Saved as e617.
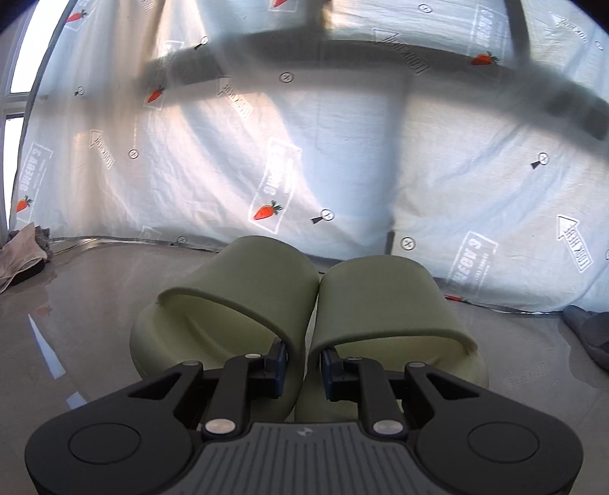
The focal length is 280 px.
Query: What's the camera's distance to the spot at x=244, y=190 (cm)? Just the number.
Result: 66.3
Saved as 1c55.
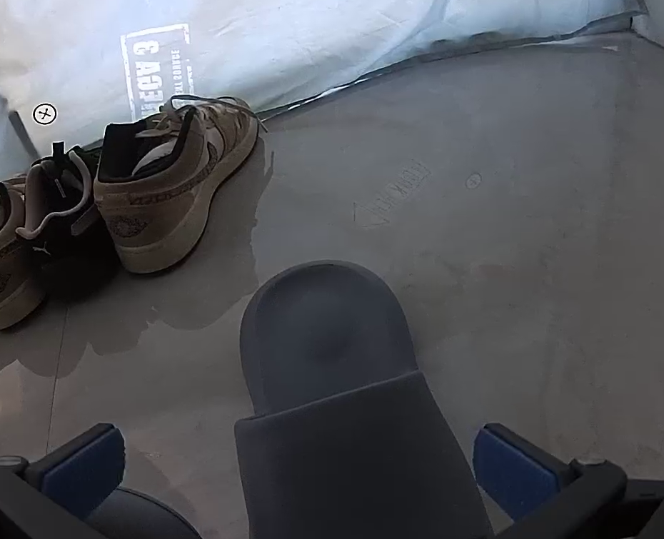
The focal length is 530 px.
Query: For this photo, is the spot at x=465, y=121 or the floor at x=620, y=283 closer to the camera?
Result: floor at x=620, y=283
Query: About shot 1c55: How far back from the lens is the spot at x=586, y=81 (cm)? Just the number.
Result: 57.0
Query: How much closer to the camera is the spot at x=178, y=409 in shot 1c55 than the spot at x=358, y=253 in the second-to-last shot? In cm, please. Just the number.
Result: 30.0
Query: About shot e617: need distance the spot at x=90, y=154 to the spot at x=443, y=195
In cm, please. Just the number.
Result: 99.1
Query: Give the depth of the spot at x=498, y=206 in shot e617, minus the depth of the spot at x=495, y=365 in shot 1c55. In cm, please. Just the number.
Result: 17.0
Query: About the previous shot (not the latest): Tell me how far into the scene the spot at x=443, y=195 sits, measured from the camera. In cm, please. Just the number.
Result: 51.8
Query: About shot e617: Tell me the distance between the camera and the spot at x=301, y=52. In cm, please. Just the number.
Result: 48.8
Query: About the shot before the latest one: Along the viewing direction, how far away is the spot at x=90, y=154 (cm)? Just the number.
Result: 64.8
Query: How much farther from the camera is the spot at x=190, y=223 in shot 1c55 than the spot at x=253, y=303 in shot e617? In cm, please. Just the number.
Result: 30.3
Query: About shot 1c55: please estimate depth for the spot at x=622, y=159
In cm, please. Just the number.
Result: 44.7
